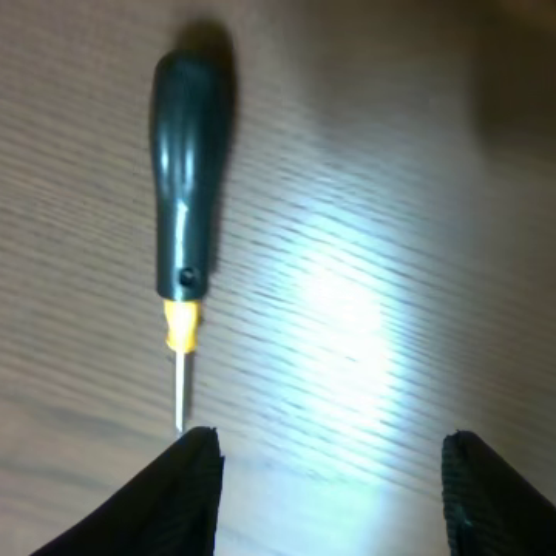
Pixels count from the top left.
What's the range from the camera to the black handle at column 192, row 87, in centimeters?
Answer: 13.4 cm
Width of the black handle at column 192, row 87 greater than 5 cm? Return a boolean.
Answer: False
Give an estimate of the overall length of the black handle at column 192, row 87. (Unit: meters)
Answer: 0.076 m
